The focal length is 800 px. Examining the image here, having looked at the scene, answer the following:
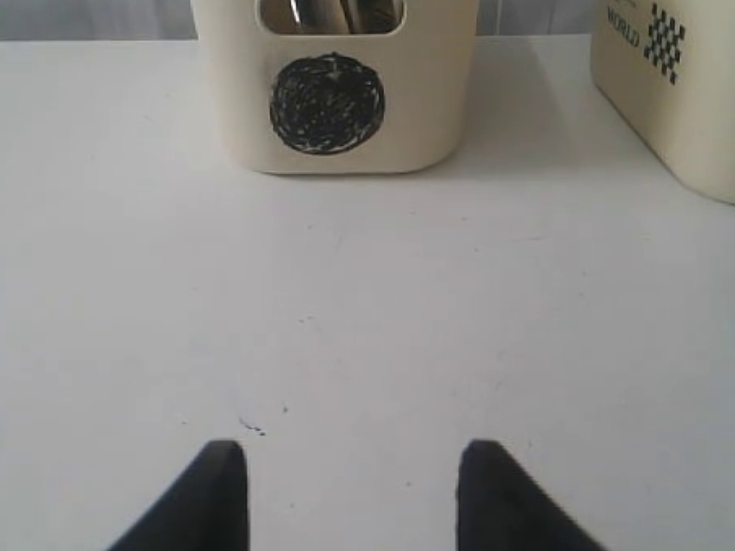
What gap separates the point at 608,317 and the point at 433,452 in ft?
0.408

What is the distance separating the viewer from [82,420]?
33.3cm

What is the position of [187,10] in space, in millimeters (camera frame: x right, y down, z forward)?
(-166, -245, 741)

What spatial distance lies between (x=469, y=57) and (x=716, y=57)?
0.132 meters

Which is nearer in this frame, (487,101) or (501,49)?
(487,101)

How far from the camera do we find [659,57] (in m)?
0.490

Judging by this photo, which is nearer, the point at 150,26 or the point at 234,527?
the point at 234,527

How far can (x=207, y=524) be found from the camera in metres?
0.090

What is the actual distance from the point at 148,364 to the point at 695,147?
1.063 ft

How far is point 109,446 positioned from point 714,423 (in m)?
0.247

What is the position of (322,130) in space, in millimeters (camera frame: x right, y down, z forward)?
(-26, -85, 471)

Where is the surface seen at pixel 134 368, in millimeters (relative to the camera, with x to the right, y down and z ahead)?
(-106, 42, 360)

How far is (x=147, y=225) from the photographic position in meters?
0.458

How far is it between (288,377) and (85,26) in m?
0.535

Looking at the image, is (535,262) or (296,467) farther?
(535,262)

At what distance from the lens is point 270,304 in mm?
398

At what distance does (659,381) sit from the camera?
1.164 feet

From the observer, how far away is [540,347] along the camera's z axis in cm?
37.2

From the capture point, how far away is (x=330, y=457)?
318mm

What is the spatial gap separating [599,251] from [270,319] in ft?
0.595

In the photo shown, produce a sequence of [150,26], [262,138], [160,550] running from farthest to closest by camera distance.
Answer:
[150,26]
[262,138]
[160,550]

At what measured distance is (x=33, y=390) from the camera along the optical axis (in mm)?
348

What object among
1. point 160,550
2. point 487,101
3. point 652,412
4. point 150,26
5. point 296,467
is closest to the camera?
point 160,550
